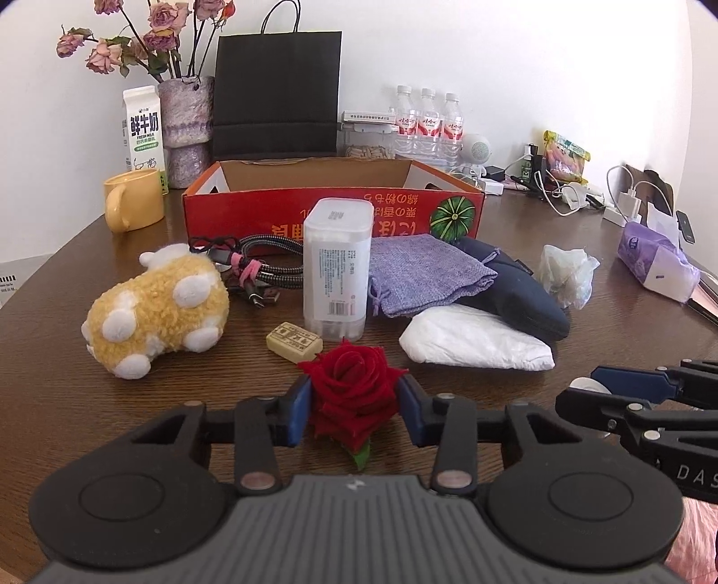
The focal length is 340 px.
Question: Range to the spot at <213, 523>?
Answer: 4.4 centimetres.

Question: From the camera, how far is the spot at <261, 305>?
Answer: 23.0 centimetres.

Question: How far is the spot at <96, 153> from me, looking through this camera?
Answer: 59.4 centimetres.

